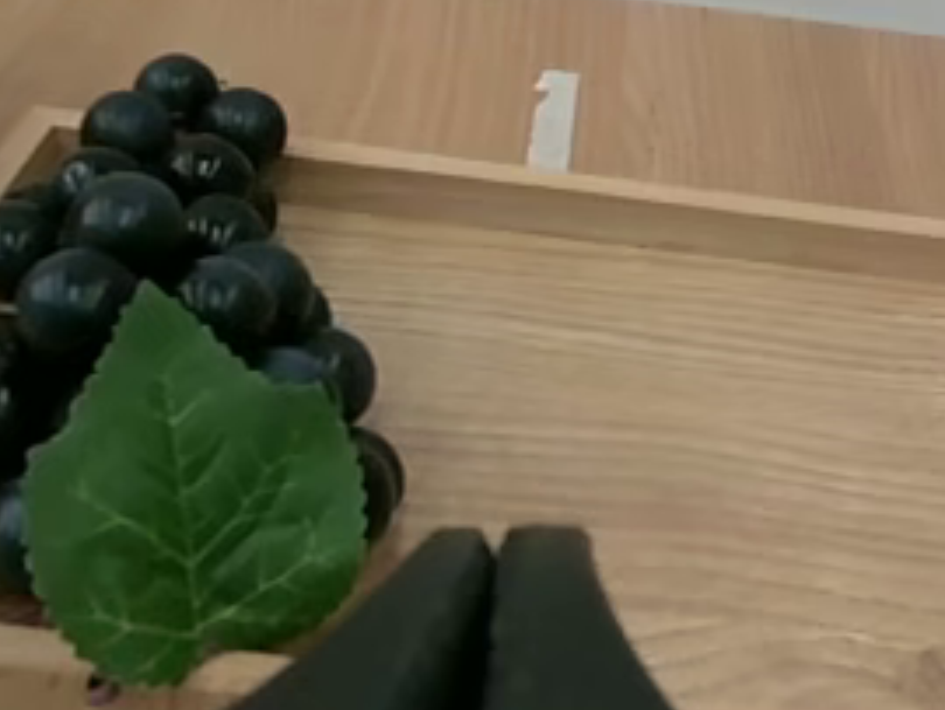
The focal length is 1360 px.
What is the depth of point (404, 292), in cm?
32.6
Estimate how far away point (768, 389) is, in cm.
31.6
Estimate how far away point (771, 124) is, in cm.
42.9
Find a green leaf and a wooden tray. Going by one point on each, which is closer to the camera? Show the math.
Green leaf: pixel (197, 498), depth ~ 21.9 cm
Wooden tray: pixel (817, 428), depth ~ 30.7 cm
Compare the depths: 21.9 < 30.7
Closer: green leaf
